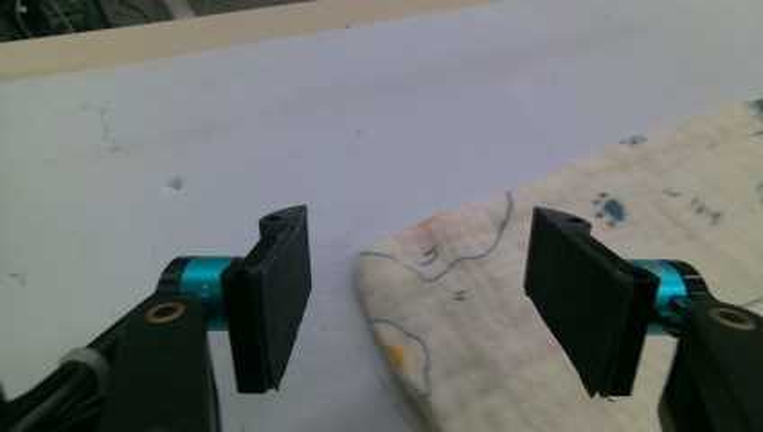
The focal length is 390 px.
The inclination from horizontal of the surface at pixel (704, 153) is 0 deg.
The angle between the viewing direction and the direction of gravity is 36 deg.
